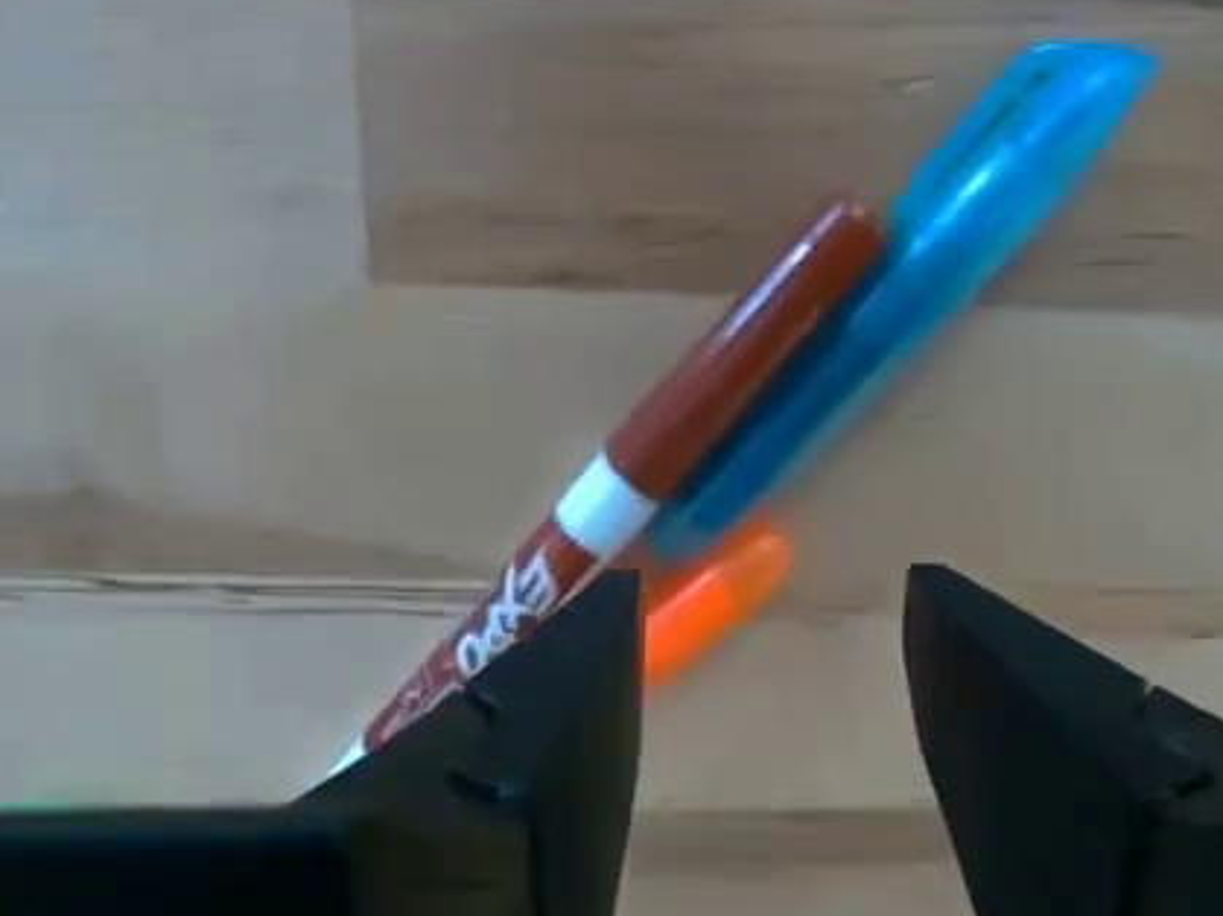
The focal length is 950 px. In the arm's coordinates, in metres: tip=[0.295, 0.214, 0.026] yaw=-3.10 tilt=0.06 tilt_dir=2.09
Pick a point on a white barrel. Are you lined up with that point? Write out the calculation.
White barrel: at (617, 500)
Where the gripper would land: (760, 478)
Offset right in the picture: about -0.021 m
Offset up in the picture: about -0.002 m
Picture right, in the arm's axes = (cos(yaw), sin(yaw)) = (cos(-3.10), sin(-3.10)) = (-0.999, -0.042)
Picture up, in the arm's axes = (-sin(yaw), cos(yaw)) = (0.042, -0.999)
Move = offset right * picture right + offset up * picture up = -0.021 * (-0.999, -0.042) + (-0.002) * (0.042, -0.999) = (0.021, 0.003) m
Goal = tip + move = (0.295, 0.214) + (0.021, 0.003) = (0.316, 0.217) m
Length of the move = sqrt(0.021^2 + 0.003^2) = 0.021 m
Lined up (within 0.02 m)? 0.021 >= 0.02, so no
